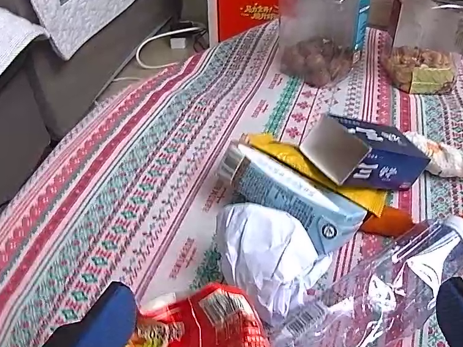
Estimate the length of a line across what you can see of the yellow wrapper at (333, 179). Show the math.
Real size ~ 13.6 cm
Edge pixels: (245, 135), (384, 205)
Size in the image = sqrt((384 - 245)**2 + (205 - 135)**2) = 156 px
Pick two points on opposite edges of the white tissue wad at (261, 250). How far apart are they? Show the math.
Real size ~ 8.2 cm
Edge pixels: (222, 209), (305, 297)
Size in the image = sqrt((305 - 222)**2 + (297 - 209)**2) = 121 px
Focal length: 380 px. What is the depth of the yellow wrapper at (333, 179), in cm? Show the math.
Depth = focal length * real size / size in the image = 380 * 13.6 / 156 = 33.1 cm
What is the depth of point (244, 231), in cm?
24.1
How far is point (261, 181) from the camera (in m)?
0.292
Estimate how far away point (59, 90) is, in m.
0.663
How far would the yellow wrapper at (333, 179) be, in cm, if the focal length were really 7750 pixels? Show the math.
Depth = focal length * real size / size in the image = 7750 * 13.6 / 156 = 675.6 cm
